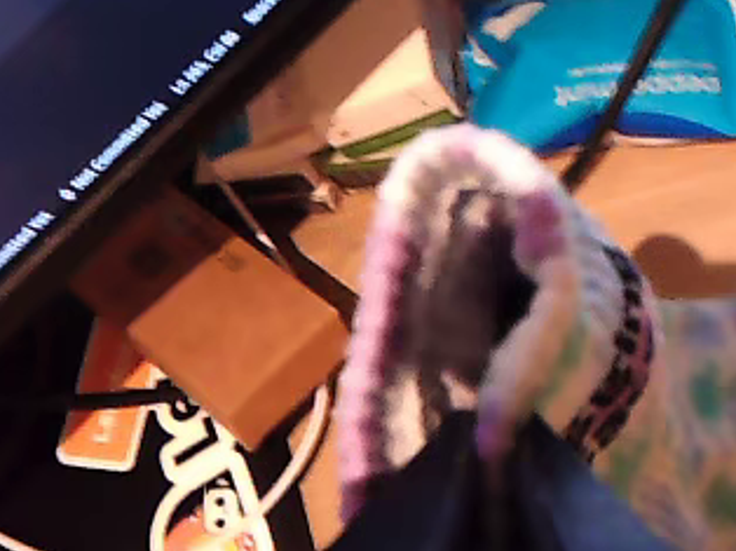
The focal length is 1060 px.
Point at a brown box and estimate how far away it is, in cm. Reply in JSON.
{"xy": [235, 329], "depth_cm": 37.4}
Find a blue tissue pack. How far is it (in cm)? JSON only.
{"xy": [547, 48], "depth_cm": 40.5}
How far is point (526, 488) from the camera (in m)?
0.108
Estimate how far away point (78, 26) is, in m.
0.279
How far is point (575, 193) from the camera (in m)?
0.411
